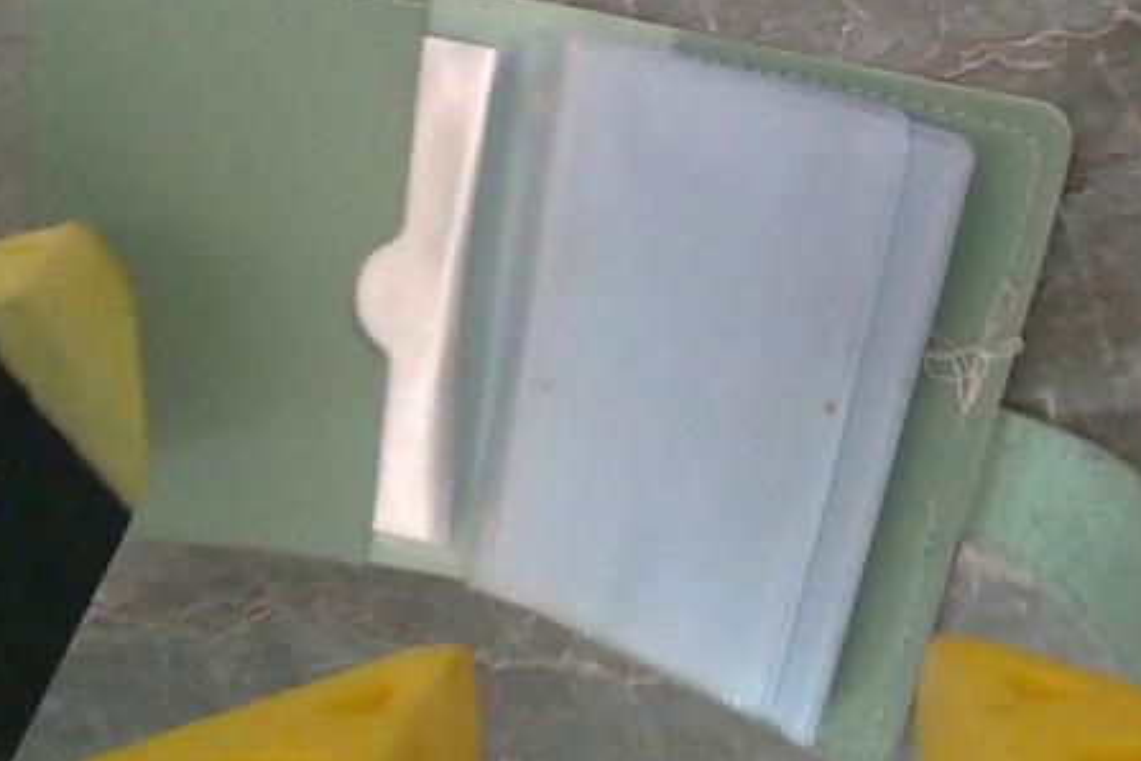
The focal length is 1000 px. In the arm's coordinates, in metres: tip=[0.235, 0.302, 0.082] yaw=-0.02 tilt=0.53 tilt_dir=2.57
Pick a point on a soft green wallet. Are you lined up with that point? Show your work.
Soft green wallet: pixel (223, 88)
Spot straight below the gripper: (881, 476)
Error right in the image ~ -0.121 m
Error up in the image ~ 0.059 m
Image right, in the arm's axes = (cos(yaw), sin(yaw)) = (cos(-0.02), sin(-0.02)) = (1.000, -0.020)
Image up, in the arm's axes = (-sin(yaw), cos(yaw)) = (0.020, 1.000)
Move = error right * image right + error up * image up = -0.121 * (1.000, -0.020) + 0.059 * (0.020, 1.000) = (-0.120, 0.061) m
New position = tip + move = (0.235, 0.302) + (-0.120, 0.061) = (0.115, 0.363) m
Length of the move = sqrt((-0.120)**2 + 0.061**2) = 0.135 m
Lined up (within 0.02 m)? 0.135 >= 0.02, so no
